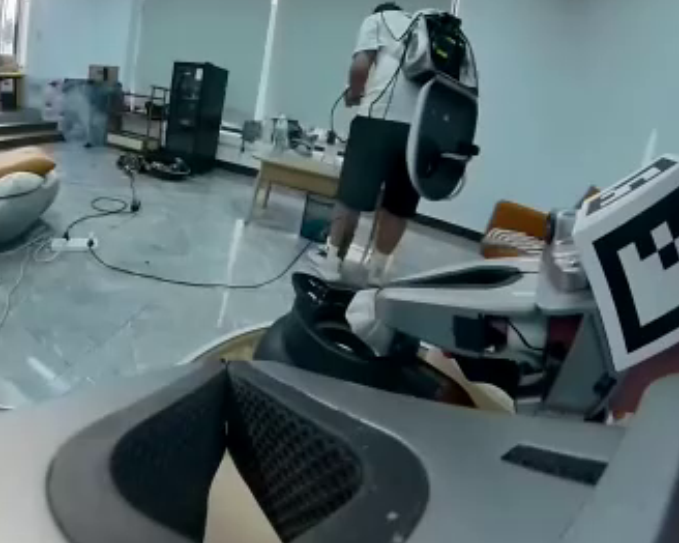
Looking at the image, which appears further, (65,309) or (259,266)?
(259,266)

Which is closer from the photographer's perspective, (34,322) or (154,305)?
(34,322)

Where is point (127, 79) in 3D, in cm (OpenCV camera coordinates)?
(-247.9, -236.6, 276.4)

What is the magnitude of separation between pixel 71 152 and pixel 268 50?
2445 millimetres

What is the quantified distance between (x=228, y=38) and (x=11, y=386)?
3.63 m

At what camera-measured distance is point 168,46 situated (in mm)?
2704

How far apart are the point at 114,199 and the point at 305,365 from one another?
215.7 centimetres

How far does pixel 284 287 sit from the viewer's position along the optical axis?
60.24 inches

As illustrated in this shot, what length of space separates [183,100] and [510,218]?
2.85 meters

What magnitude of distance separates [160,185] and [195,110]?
32.22 inches

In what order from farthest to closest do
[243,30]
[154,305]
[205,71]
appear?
[243,30]
[205,71]
[154,305]

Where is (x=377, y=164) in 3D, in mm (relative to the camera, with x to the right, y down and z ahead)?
(188, -469, 1409)

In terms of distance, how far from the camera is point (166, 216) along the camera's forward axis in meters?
1.75

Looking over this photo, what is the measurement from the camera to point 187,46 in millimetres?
2717

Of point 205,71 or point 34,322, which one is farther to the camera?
point 205,71

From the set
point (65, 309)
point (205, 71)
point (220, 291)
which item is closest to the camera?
point (65, 309)

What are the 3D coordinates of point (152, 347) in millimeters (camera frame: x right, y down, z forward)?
(-593, 276, 913)

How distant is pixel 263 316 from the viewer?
4.211ft

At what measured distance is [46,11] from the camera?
2.16 m

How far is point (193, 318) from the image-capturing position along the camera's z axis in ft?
3.63

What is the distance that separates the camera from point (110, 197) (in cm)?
170.1

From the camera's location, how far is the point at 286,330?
247mm

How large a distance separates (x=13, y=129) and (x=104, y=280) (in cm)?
323.5
